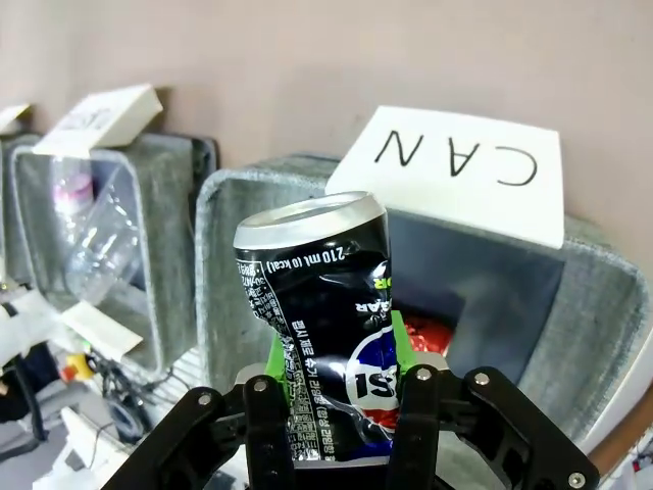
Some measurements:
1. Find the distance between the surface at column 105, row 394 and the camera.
30.5 in
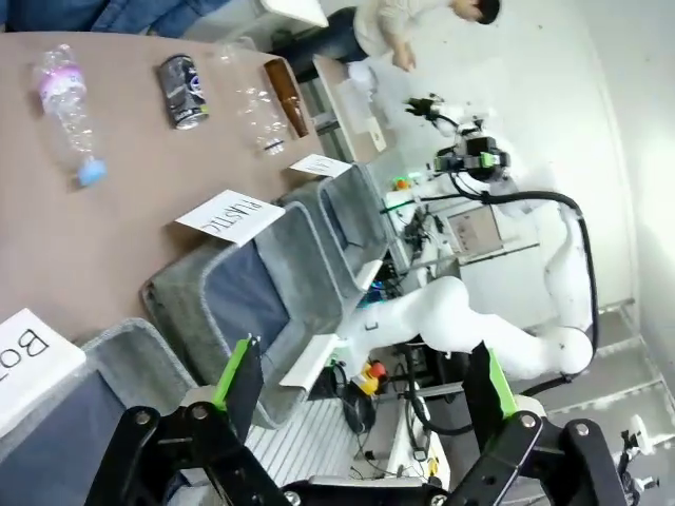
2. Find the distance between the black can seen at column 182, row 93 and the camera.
19.3 in
